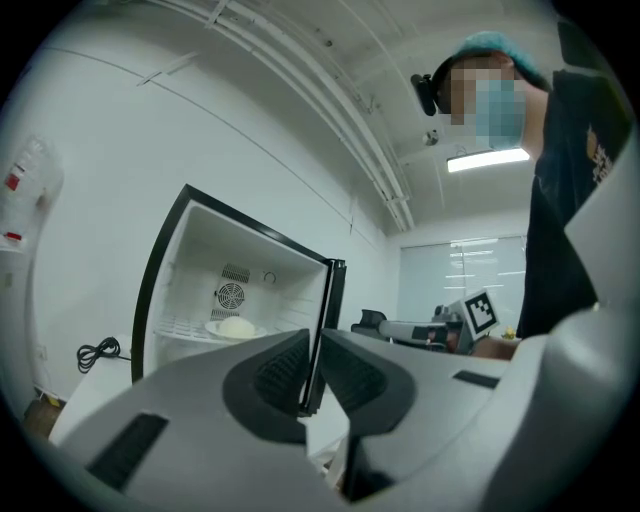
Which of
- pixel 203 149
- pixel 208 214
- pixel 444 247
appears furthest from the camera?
pixel 444 247

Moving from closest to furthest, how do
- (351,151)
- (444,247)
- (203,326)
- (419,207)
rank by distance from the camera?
(203,326) < (351,151) < (444,247) < (419,207)

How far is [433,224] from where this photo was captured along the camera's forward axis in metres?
2.29

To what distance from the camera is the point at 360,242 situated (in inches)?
79.99

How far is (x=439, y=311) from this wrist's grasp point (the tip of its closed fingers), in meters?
0.25

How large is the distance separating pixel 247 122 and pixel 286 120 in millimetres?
458

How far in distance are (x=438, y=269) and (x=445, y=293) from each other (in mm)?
400

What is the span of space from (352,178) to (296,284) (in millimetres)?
2015

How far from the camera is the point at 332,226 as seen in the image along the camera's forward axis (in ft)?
5.23

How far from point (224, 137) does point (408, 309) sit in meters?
3.04

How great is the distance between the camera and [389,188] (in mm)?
1880

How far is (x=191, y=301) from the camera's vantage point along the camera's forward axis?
1.100 feet

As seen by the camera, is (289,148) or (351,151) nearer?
(289,148)

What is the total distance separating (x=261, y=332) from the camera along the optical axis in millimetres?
347

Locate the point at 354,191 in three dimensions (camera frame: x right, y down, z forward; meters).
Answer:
(0.496, -0.921, 2.018)

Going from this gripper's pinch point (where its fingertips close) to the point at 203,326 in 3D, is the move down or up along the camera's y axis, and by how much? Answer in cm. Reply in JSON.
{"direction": "down", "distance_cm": 11.6}

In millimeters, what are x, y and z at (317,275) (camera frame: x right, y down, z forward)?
(-6, 59, 453)

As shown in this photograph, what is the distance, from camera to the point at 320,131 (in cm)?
152.2

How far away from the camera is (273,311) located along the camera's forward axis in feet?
1.71

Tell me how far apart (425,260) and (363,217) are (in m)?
1.31

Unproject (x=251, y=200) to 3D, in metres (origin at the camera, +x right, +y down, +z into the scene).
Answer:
(-0.469, -0.384, 0.953)

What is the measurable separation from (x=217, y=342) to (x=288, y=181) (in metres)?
1.25

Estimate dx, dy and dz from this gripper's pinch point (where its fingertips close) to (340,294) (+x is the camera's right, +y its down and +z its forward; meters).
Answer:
(0.052, 0.057, 0.314)

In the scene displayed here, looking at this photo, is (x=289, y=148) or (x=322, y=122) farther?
(x=322, y=122)

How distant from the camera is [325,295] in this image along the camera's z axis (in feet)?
1.41

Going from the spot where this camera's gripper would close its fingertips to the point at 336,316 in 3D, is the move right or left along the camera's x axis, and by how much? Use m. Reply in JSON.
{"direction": "right", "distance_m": 0.039}

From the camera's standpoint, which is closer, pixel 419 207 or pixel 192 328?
pixel 192 328
